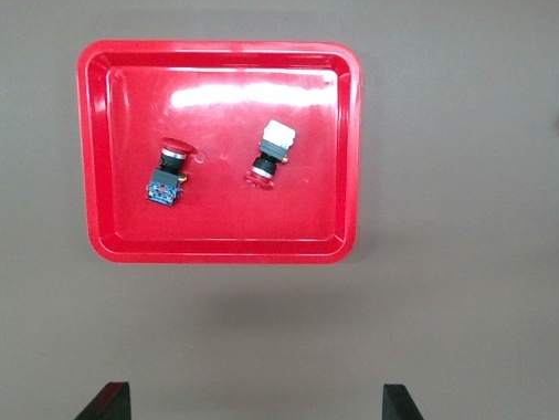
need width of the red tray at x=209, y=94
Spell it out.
thirty-three centimetres
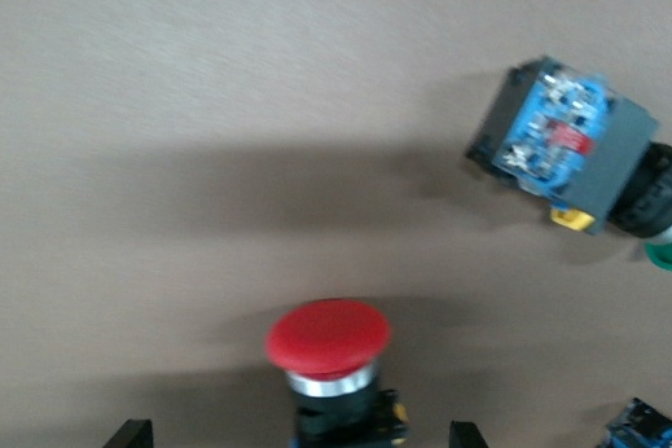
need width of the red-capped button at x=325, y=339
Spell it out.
four centimetres
